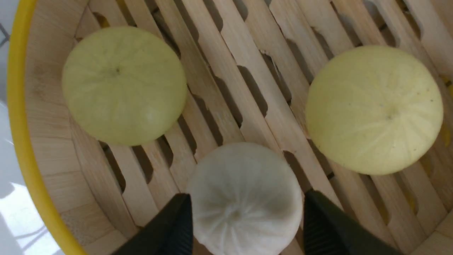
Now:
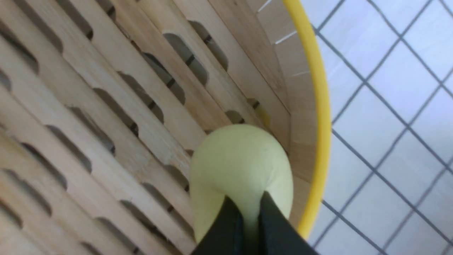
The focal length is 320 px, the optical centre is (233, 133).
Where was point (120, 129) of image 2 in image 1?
[299, 81]
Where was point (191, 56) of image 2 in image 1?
[384, 22]
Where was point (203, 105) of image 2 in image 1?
hidden
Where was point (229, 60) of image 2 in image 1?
[426, 29]
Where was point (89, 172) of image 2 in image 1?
[263, 116]
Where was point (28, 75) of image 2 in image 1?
[235, 19]
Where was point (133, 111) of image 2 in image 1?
[315, 67]
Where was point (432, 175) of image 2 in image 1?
out of view
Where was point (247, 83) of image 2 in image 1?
[442, 56]
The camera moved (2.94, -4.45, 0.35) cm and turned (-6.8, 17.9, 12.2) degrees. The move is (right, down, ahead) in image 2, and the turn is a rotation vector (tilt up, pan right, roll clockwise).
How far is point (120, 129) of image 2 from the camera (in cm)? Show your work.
Match in image 1: (299, 81)
Lens distortion: small
With the camera's turn undone = (299, 81) rotated by (6.8, -17.9, -12.2) degrees = (182, 39)
Disparity in y = 39 - 129 = -90 px
Pixels from centre = 39 - 133 = -94 px
Depth = (focal length * move down - pixels from centre * move ahead) / disparity = (320 * (-4.45) - (-94) * 0.35) / (-90) = (-1424 - (-32.9)) / (-90) = -1391.1 / (-90) = 15.5 cm
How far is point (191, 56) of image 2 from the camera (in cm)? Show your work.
Match in image 1: (384, 22)
Lens distortion: small
With the camera's turn undone = (384, 22) rotated by (6.8, -17.9, -12.2) degrees = (250, -30)
Disparity in y = -30 - 56 = -86 px
Pixels from centre = -30 - 133 = -163 px
Depth = (focal length * move down - pixels from centre * move ahead) / disparity = (320 * (-4.45) - (-163) * 0.35) / (-86) = (-1424 - (-57.05)) / (-86) = -1366.95 / (-86) = 15.9 cm
